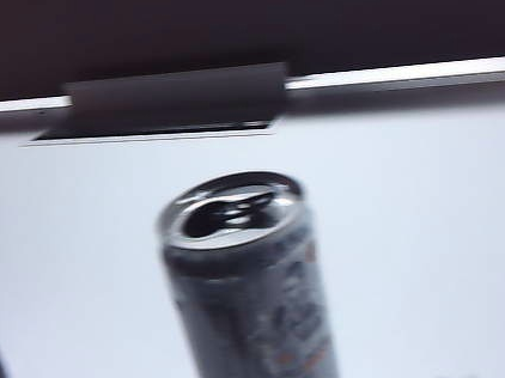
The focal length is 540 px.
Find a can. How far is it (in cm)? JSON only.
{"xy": [238, 241], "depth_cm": 17.4}
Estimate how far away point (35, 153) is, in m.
0.738
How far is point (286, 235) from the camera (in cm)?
17.7
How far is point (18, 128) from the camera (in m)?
0.859
